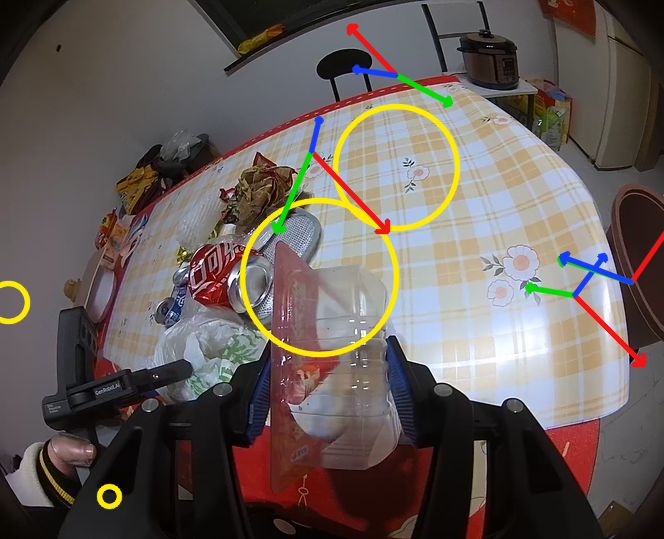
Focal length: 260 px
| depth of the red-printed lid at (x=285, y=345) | 10.7 cm |
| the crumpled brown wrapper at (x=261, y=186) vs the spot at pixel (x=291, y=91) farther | the spot at pixel (x=291, y=91) |
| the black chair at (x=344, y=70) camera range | 77.1 cm |
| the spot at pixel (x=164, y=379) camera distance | 17.6 cm |
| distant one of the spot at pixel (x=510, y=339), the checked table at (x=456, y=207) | the checked table at (x=456, y=207) |
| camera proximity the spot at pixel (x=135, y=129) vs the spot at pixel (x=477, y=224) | the spot at pixel (x=477, y=224) |
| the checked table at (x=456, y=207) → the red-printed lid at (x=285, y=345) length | 24.8 cm |
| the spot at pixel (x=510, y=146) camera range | 23.6 cm |
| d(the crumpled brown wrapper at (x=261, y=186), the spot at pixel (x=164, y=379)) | 26.2 cm |
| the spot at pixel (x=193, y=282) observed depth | 27.3 cm |
